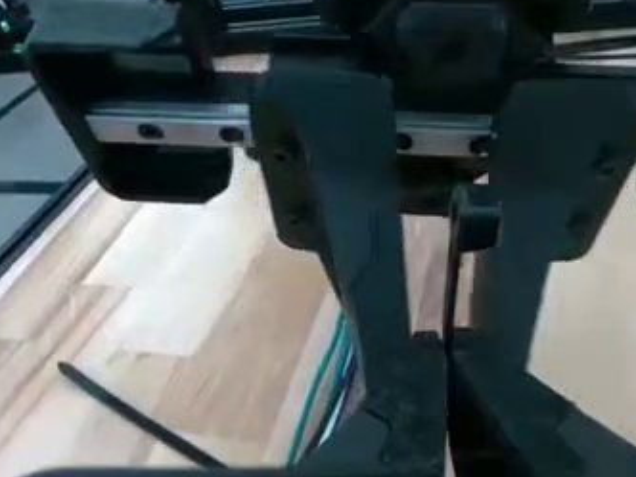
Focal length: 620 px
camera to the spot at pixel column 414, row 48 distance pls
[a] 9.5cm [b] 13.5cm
b
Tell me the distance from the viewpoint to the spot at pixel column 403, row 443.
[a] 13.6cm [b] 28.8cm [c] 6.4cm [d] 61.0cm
c
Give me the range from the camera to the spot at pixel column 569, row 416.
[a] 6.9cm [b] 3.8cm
a
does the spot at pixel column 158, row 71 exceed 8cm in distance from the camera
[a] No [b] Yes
b
